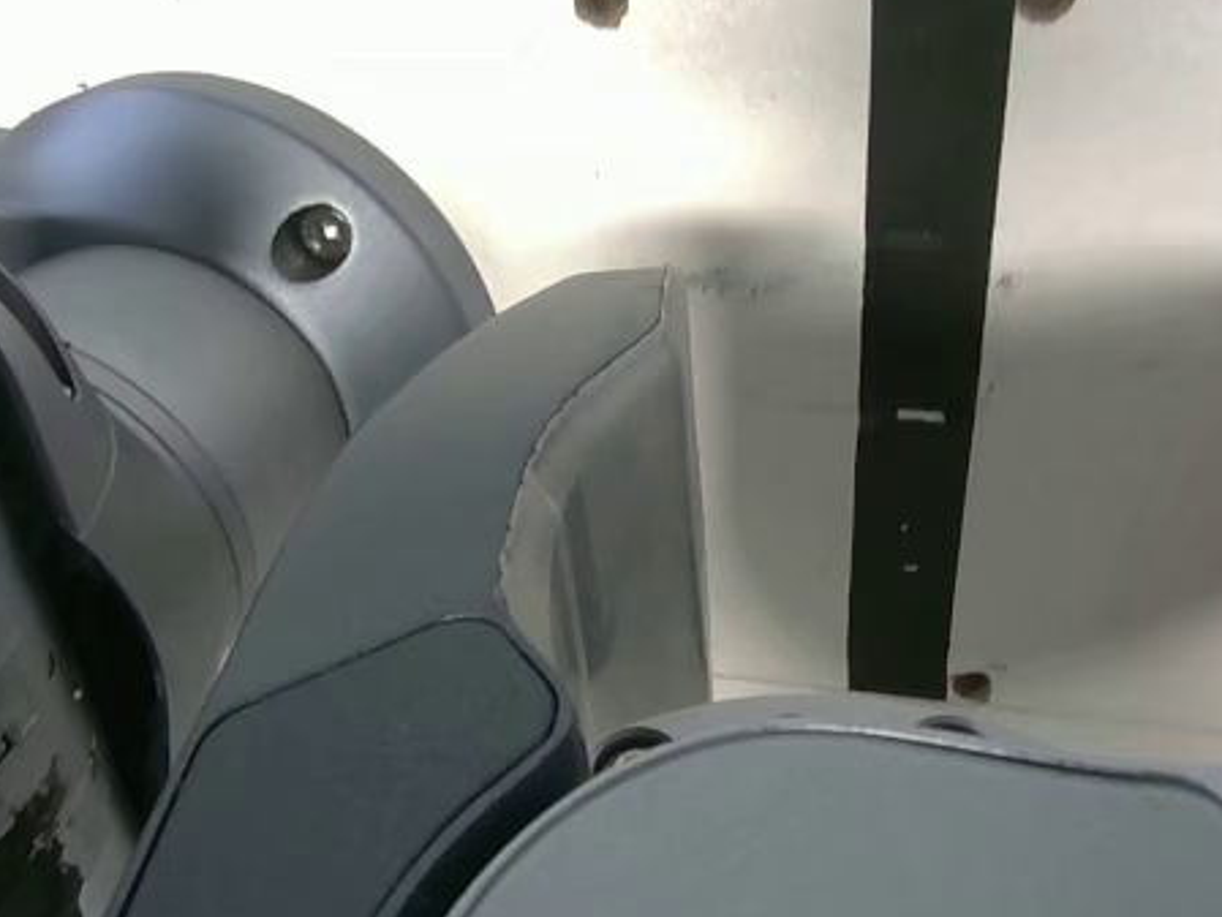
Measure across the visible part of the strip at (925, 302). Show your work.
Real size ≈ 2.0 cm
Endpoints: (862, 297), (987, 308)
Apparent size = √((987 - 862)² + (308 - 297)²) = 125 px
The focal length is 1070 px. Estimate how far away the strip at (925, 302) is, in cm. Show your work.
Distance from the camera = focal length · real size / apparent size = 1070 · 2.0 / 125 = 17.1 cm
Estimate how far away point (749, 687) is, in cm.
22.6
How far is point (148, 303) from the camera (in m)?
0.167
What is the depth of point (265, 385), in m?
0.171
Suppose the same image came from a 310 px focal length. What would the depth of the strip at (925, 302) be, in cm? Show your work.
Distance from the camera = focal length · real size / apparent size = 310 · 2.0 / 125 = 5.0 cm
